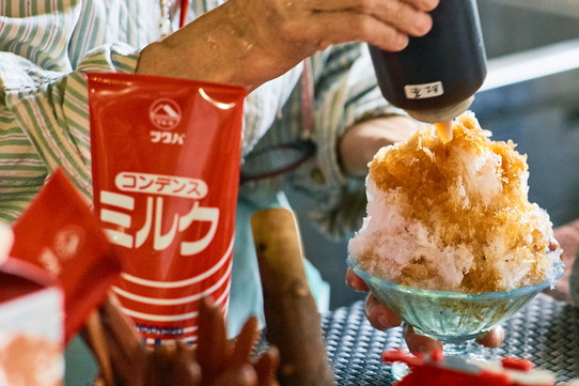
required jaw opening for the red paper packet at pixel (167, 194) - 87 millimeters
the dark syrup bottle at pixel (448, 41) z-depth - 1214 millimeters
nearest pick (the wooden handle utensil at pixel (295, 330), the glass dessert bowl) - The wooden handle utensil
